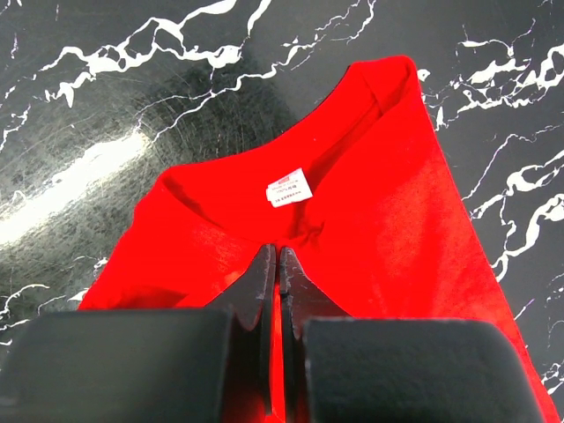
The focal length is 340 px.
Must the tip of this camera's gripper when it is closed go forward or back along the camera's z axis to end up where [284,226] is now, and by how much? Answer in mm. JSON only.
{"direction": "forward", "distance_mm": 84}

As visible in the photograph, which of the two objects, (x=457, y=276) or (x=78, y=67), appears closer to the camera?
(x=78, y=67)

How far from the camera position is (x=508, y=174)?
0.26 meters

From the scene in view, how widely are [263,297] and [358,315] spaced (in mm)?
177

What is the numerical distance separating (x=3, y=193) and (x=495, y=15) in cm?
34.4

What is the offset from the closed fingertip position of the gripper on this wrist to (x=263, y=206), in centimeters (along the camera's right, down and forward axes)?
(-1.1, -2.5, 7.7)

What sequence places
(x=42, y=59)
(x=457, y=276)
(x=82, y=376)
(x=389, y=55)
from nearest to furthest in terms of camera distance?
(x=82, y=376)
(x=42, y=59)
(x=389, y=55)
(x=457, y=276)

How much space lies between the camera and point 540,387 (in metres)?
0.30

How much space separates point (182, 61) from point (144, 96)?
0.104 ft

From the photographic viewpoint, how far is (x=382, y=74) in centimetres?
22.3

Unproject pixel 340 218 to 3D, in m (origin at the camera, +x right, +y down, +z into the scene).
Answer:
(0.039, 0.002, 0.237)

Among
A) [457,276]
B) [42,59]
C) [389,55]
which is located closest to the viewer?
[42,59]

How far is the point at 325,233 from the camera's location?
0.783 feet

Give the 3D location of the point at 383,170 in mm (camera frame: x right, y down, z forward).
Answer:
(68, -30, 233)

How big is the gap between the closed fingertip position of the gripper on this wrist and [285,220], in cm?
8.4

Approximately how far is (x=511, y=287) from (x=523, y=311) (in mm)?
27

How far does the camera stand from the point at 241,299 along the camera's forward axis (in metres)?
0.09

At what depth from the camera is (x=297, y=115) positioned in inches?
8.92

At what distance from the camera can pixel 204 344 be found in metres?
0.03

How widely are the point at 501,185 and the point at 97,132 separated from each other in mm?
290

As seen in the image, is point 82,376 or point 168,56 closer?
point 82,376

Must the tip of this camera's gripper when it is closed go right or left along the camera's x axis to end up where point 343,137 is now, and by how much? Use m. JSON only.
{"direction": "right", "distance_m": 0.042}

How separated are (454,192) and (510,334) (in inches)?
5.46

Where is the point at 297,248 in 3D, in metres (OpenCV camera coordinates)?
(0.010, 0.023, 0.239)

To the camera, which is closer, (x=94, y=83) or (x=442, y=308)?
(x=94, y=83)

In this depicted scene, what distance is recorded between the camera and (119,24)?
0.652 feet

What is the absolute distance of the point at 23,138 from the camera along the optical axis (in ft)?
0.66
